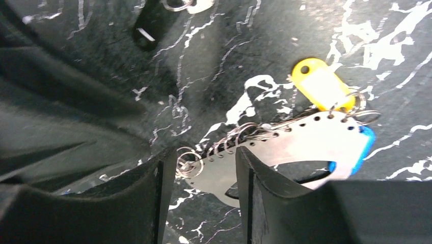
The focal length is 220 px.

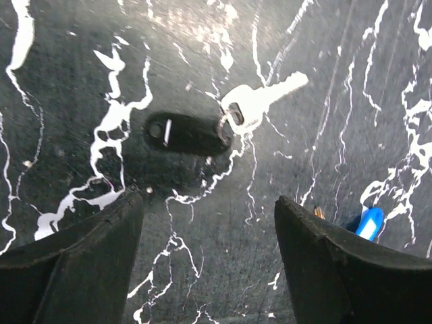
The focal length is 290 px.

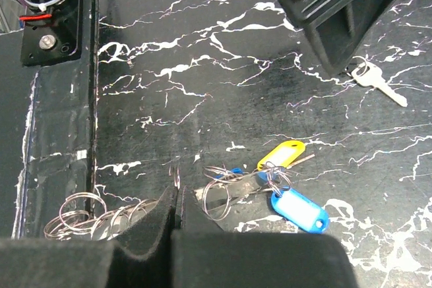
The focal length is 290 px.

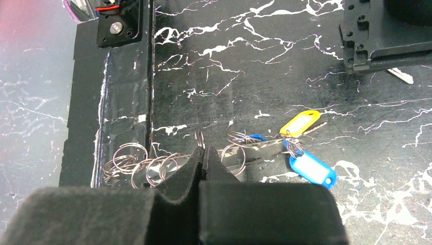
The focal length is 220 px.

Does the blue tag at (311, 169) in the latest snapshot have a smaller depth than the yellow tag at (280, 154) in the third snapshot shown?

Yes.

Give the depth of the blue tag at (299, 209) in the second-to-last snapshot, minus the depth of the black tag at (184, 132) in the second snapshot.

2.5 inches.

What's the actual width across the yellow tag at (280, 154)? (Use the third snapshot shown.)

Around 0.7 inches.

